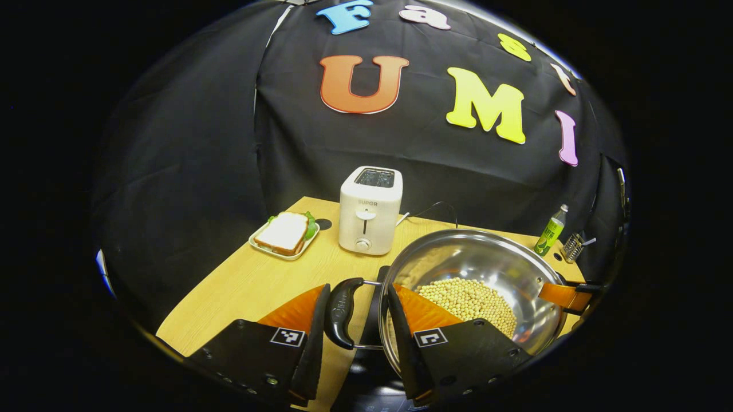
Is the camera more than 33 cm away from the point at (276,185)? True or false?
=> true
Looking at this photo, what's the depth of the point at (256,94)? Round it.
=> 44 cm
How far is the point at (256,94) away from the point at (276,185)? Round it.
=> 41 cm
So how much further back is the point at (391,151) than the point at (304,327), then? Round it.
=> 51 cm
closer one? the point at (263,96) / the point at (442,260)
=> the point at (442,260)
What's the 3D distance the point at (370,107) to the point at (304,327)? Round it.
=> 63 cm
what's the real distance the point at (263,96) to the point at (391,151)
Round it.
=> 53 cm
